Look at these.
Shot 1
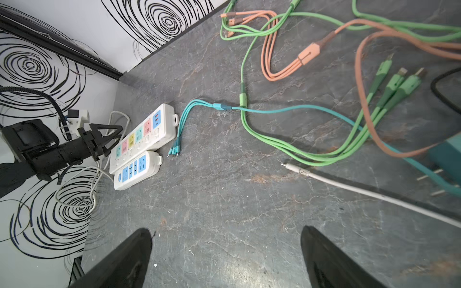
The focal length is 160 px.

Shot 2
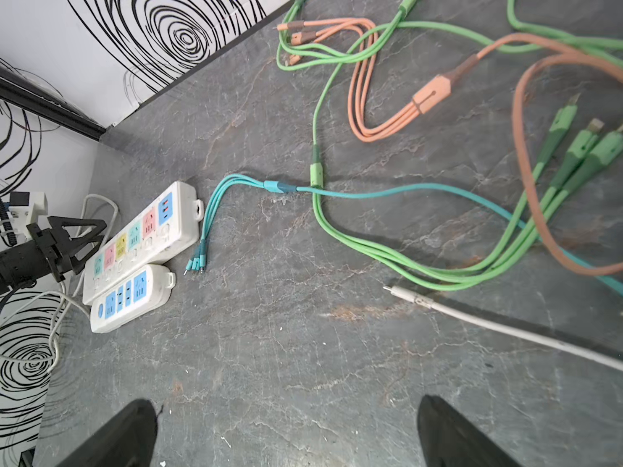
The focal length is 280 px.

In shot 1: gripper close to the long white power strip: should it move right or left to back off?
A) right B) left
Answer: A
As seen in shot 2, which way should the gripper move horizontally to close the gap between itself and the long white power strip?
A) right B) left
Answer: B
